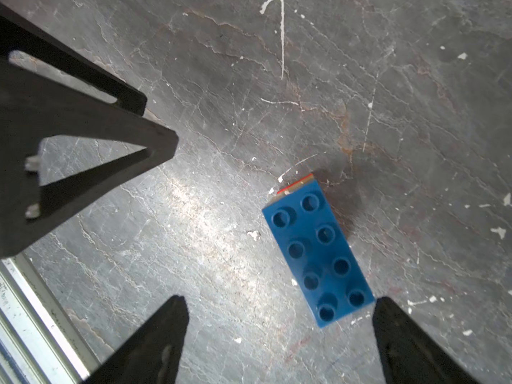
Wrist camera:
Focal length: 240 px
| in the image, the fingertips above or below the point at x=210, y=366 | above |
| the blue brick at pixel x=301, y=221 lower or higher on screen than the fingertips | higher |
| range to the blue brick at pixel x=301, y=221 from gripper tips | 0.04 metres |
